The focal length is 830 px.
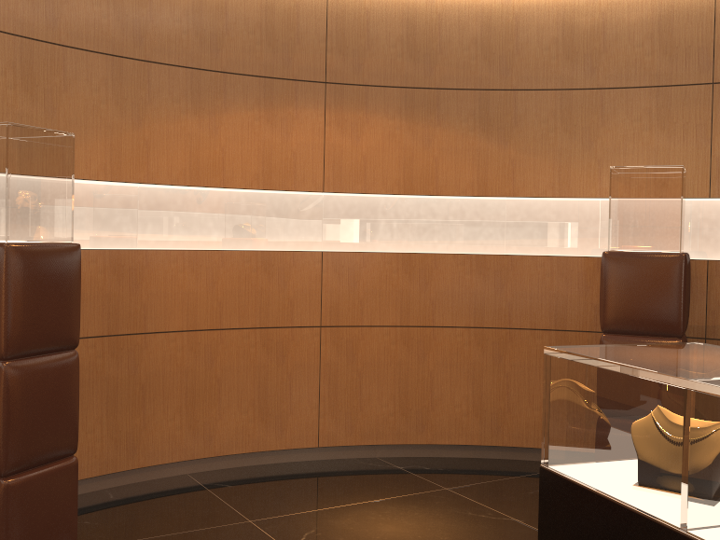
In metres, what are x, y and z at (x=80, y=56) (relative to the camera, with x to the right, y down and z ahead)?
(-1.60, -1.22, 4.65)

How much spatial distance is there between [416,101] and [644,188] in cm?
169

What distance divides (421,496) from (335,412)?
37.8 inches

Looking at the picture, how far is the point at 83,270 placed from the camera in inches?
186

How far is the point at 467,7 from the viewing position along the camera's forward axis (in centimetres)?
577

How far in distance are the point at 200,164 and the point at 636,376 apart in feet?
11.8

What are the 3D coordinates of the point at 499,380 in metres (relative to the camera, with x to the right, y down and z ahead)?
(0.97, 0.78, 5.87)

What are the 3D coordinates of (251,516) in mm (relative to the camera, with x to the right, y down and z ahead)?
(-601, 1359, 4574)

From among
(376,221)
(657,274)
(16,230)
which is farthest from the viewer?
(376,221)

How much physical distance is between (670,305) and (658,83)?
1658 mm

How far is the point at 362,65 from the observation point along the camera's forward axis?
223 inches

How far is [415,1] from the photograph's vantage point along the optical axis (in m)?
5.73

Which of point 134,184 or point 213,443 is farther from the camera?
point 213,443

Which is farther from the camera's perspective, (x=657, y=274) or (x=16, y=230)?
(x=657, y=274)

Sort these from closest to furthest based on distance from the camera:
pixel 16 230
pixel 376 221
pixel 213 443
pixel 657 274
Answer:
pixel 16 230, pixel 657 274, pixel 213 443, pixel 376 221

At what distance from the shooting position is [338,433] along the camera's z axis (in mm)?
5740

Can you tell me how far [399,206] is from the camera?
5.78 metres

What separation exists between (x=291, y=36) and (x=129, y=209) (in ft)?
5.30

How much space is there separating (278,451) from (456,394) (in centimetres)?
131

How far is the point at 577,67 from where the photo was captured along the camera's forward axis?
5.73 meters

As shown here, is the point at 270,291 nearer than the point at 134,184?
No

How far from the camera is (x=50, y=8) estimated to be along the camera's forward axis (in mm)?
4492

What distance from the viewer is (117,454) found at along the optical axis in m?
4.95
